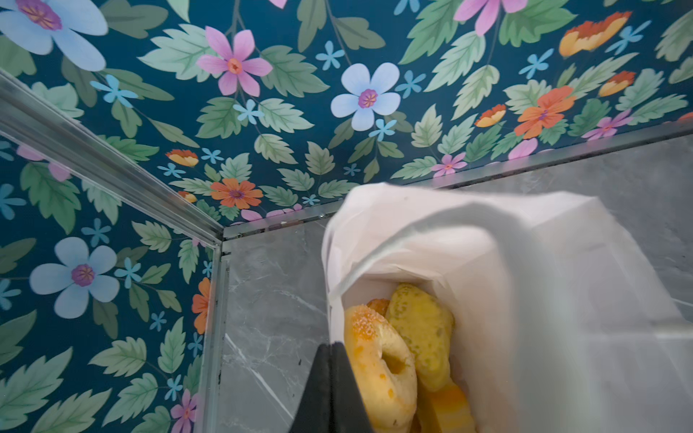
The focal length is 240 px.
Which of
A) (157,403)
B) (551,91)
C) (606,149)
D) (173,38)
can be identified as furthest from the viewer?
(606,149)

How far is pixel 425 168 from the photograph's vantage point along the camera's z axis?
0.42 metres

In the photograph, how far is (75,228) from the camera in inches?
11.63

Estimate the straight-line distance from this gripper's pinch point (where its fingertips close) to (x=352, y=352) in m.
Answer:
0.06

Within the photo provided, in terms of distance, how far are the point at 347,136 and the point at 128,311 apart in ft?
1.27

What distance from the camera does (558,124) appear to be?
1.213 feet

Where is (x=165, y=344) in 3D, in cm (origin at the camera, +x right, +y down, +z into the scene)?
(-26.5, 18.4, 38.2)

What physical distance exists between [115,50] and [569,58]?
1.606 ft

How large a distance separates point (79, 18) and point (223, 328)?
1.301 ft

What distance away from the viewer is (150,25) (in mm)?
213

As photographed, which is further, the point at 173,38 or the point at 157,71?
the point at 157,71

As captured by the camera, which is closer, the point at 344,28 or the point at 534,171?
the point at 344,28

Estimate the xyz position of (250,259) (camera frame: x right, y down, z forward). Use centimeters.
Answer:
(-15.4, 7.0, 45.0)

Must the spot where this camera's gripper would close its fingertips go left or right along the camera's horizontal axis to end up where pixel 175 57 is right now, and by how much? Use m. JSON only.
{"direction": "left", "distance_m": 0.153}

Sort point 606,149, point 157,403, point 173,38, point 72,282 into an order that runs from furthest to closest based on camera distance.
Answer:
point 606,149, point 157,403, point 72,282, point 173,38

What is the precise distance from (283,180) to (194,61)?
7.80 inches

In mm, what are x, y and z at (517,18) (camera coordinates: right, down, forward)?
(189, -192, 245)

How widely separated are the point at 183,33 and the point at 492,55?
0.32 meters

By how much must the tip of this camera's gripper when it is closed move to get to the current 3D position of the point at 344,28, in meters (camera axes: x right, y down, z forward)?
(0.012, -0.225, 0.140)

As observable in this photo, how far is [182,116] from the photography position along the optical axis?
11.46 inches

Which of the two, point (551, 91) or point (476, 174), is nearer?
point (551, 91)

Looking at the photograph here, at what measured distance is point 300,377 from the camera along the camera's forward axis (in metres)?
0.35

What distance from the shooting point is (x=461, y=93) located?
0.31 metres

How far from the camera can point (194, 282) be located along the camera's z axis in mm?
464

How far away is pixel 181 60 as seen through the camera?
0.24 metres

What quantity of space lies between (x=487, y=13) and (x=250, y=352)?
1.645 ft

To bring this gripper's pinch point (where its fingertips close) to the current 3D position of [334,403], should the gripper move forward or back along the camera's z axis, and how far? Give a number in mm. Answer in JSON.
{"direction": "back", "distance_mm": 29}
